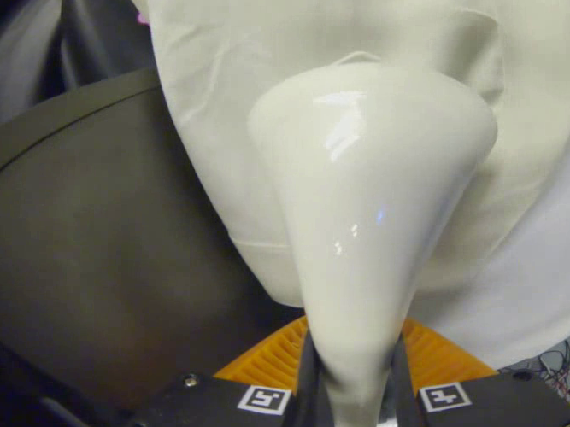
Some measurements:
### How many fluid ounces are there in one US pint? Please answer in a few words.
16 US fluid ounces

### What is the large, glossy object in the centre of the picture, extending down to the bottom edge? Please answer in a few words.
A white, funnel-shaped object

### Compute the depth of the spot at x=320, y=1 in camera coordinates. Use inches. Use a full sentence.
The spot at x=320, y=1 lies at roughly 3.9 in from the camera.

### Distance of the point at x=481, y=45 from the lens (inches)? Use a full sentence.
From the lens, the point at x=481, y=45 is about 3.5 in away.

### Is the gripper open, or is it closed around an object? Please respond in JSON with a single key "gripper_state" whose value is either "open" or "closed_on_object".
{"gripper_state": "closed_on_object"}

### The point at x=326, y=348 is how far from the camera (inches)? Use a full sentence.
From the lens, the point at x=326, y=348 is about 4.2 in away.

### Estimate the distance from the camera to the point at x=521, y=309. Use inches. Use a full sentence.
The point at x=521, y=309 is at a depth of 5.8 in.

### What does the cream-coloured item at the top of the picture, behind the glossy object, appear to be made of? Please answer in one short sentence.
It appears to be made of fabric.

